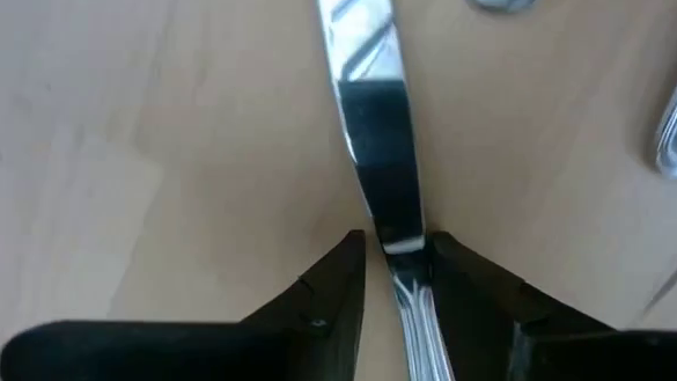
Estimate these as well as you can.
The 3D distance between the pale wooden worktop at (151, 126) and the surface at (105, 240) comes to 1.4 inches.
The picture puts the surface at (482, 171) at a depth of 3.7 inches.
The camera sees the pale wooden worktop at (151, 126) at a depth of 3.9 inches.
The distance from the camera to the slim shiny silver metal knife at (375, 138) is 3.5 inches.
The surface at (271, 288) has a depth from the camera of 4.2 inches.
